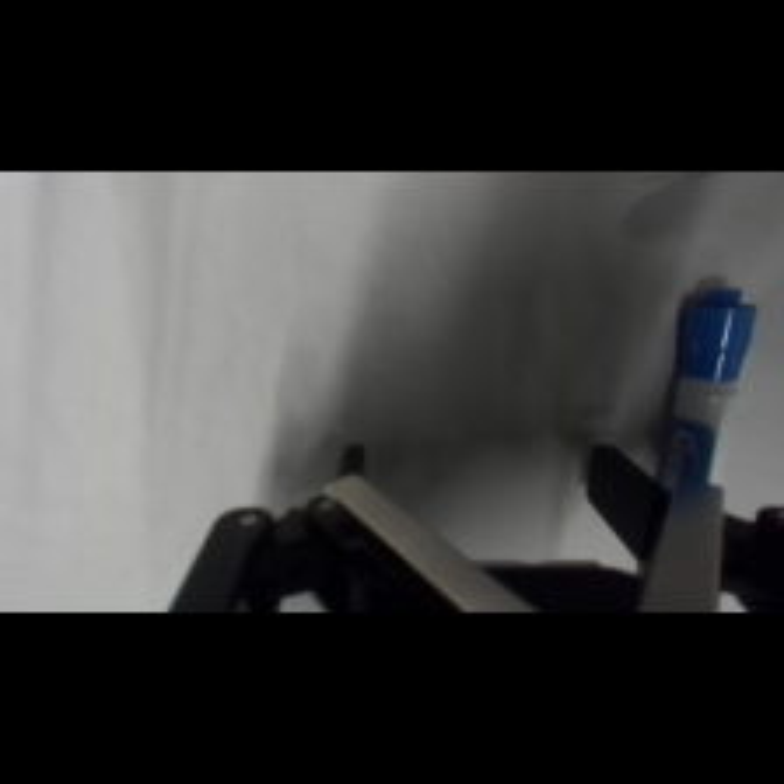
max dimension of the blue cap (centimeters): 3
